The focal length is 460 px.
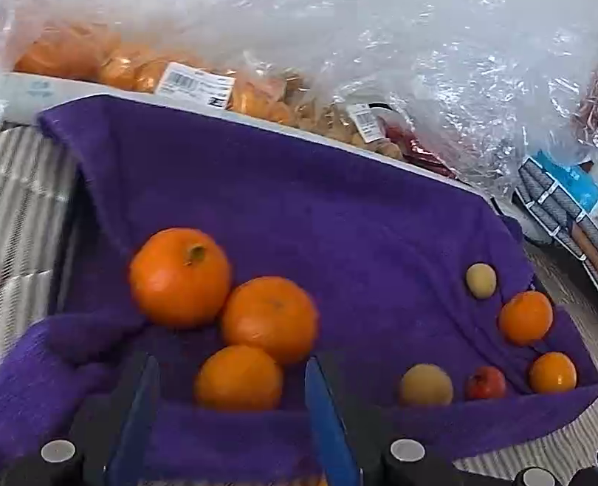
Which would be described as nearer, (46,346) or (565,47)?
(46,346)

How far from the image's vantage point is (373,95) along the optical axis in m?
0.40

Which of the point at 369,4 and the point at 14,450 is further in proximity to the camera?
the point at 369,4

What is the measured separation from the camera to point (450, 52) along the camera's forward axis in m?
0.41

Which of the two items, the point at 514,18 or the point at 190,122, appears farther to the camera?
the point at 514,18

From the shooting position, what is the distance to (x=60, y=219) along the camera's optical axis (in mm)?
217

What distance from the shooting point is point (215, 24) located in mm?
366

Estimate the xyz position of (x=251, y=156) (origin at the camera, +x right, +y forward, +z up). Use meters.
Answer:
(-0.031, 0.298, 0.058)

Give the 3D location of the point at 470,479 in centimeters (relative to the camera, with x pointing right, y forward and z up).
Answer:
(3.5, 7.6, -4.5)

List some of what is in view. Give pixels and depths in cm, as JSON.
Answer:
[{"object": "small red fruit", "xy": [484, 383], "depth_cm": 22.6}, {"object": "purple towel", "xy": [313, 195], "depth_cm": 32.0}]

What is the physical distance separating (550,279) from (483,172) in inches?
5.69

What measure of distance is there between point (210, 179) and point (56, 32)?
0.20 metres

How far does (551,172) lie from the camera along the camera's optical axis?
538mm

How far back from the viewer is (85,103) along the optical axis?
23.3cm

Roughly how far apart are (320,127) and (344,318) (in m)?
0.20

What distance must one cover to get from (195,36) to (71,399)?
33.5cm

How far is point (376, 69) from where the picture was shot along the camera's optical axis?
0.41m

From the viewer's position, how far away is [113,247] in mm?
200
